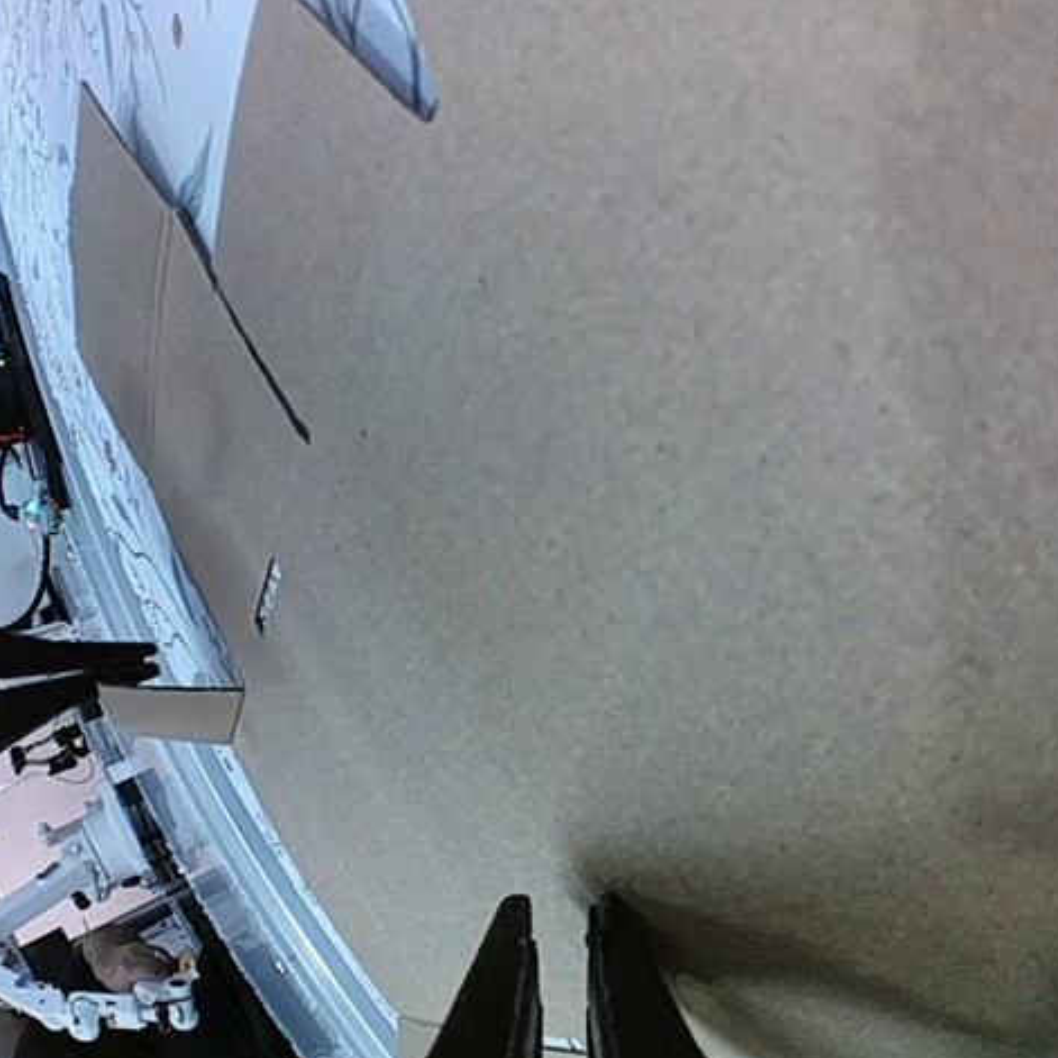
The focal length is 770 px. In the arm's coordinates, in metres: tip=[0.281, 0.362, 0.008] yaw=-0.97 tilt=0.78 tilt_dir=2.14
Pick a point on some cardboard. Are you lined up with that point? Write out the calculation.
Cardboard: pixel (762, 533)
Going straight down, the gripper lands at: (589, 904)
Error right in the picture ≈ 0.019 m
Error up in the picture ≈ 0.061 m
Picture right, in the arm's axes = (cos(yaw), sin(yaw)) = (cos(-0.97), sin(-0.97)) = (0.565, -0.825)
Picture up, in the arm's axes = (-sin(yaw), cos(yaw)) = (0.825, 0.565)
Move = error right * picture right + error up * picture up = 0.019 * (0.565, -0.825) + 0.061 * (0.825, 0.565) = (0.061, 0.019) m
Goal = tip + move = (0.281, 0.362) + (0.061, 0.019) = (0.342, 0.381) m
Length of the move = sqrt(0.061^2 + 0.019^2) = 0.064 m
Lined up (within 0.02 m)? 0.064 >= 0.02, so no
